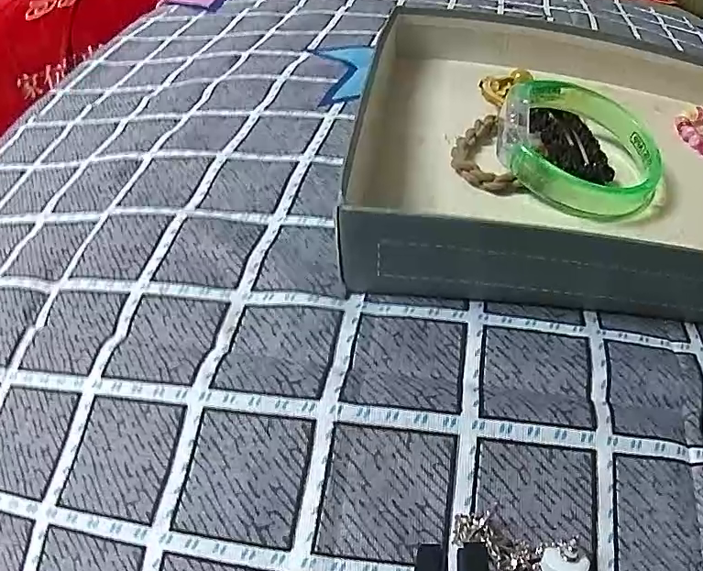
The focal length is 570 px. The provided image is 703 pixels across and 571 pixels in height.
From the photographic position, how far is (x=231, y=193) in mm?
233

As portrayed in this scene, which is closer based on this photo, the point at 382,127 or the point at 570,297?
the point at 570,297

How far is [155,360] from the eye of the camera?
171 millimetres

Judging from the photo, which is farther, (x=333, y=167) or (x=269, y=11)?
(x=269, y=11)

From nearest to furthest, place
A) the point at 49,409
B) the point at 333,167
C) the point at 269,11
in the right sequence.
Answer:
the point at 49,409 → the point at 333,167 → the point at 269,11

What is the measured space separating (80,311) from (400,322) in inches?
4.60

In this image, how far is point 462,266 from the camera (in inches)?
6.81

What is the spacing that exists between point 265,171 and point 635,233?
0.513 feet

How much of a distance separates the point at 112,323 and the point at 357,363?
89 mm

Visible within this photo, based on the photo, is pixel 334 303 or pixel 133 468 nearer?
pixel 133 468

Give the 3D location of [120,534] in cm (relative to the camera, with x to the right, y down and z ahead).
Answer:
(-6.5, 6.2, 13.3)

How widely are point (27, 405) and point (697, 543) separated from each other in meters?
0.210

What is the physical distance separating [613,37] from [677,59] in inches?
1.73

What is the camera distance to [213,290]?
0.194 m

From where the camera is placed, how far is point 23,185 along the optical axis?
0.852 feet

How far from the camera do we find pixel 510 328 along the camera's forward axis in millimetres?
174

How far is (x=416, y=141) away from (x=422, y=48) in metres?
0.107

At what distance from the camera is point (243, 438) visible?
15.2 centimetres

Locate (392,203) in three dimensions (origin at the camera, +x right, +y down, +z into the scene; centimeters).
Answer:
(1.5, -3.2, 21.9)

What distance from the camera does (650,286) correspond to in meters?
0.167

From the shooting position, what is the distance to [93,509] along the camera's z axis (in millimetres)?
138

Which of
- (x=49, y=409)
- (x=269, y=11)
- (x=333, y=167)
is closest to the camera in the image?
(x=49, y=409)

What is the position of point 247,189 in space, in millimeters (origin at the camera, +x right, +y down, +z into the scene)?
(-44, -41, 234)
